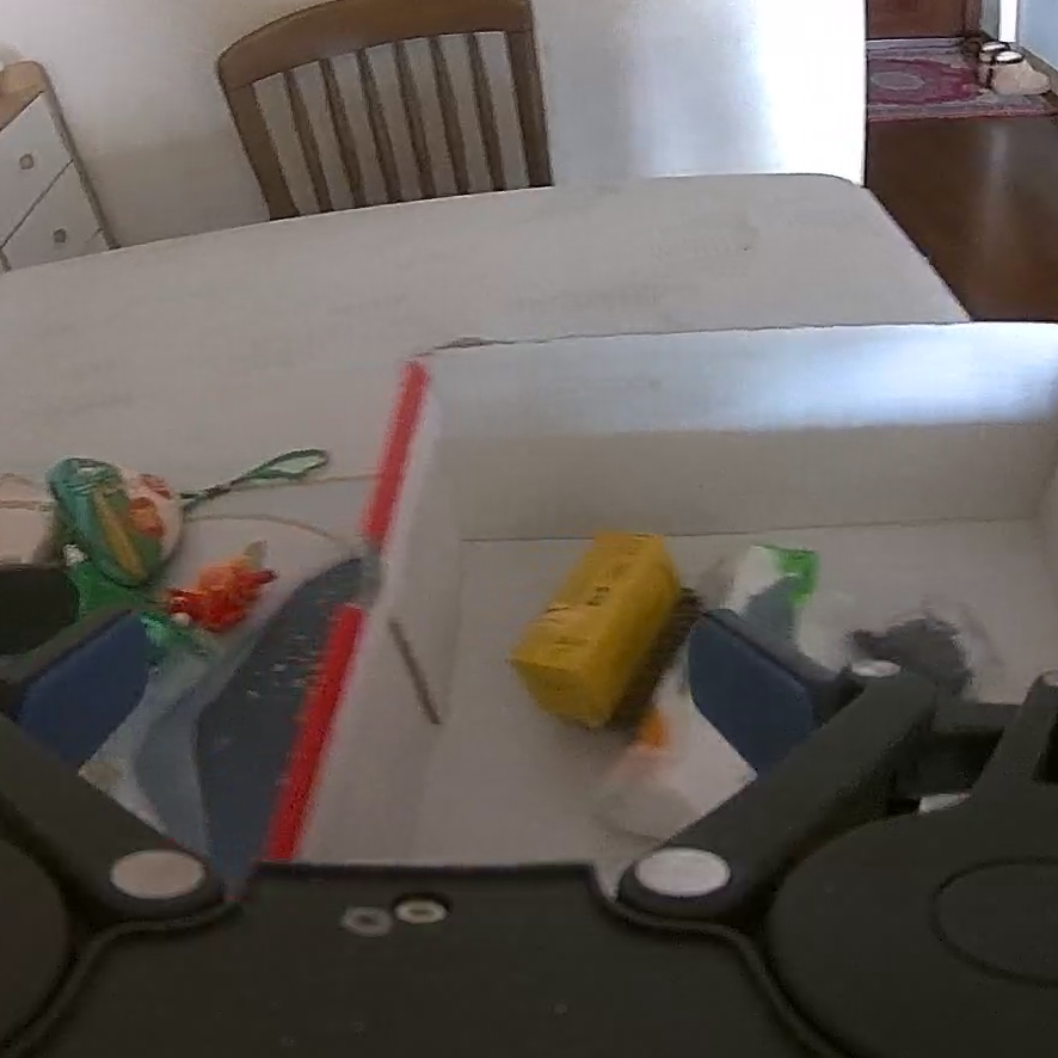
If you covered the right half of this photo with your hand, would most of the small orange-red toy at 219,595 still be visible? yes
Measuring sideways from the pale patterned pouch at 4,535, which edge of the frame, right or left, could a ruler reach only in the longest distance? right
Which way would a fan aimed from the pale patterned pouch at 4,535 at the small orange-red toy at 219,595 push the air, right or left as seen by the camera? right
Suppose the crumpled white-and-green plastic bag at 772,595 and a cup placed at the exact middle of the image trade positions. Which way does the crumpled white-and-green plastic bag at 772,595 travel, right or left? left
